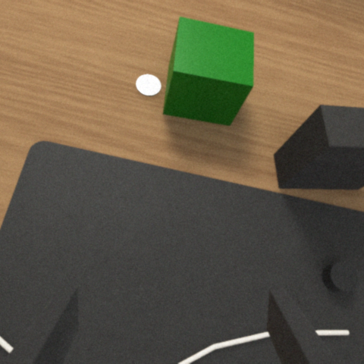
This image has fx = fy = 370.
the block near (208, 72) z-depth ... 29.1 cm
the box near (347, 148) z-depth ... 26.2 cm
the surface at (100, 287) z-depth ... 27.7 cm
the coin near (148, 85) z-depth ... 35.0 cm
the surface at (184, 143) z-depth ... 33.6 cm
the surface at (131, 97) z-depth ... 34.4 cm
